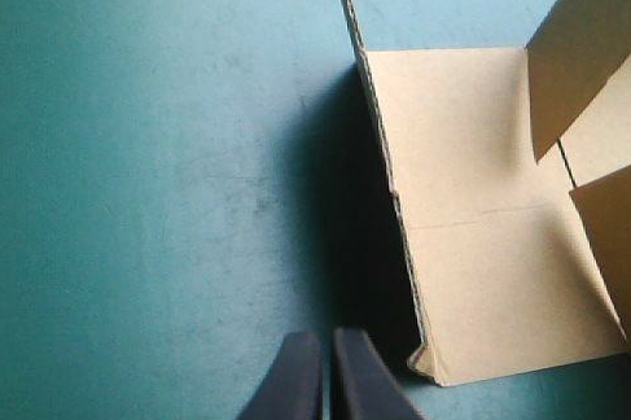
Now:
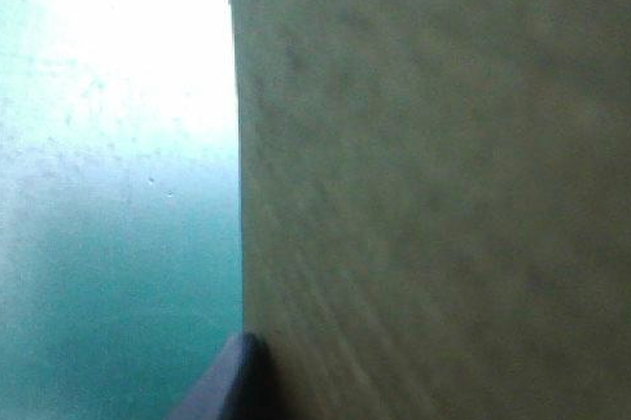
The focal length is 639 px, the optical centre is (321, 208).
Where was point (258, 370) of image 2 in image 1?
on the gripper
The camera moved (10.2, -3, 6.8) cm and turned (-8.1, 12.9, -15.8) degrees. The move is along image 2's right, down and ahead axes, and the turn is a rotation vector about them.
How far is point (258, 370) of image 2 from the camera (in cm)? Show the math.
Match in image 1: it moves with the camera, so can't triangulate
Depth by eye ≈ 10.5 cm
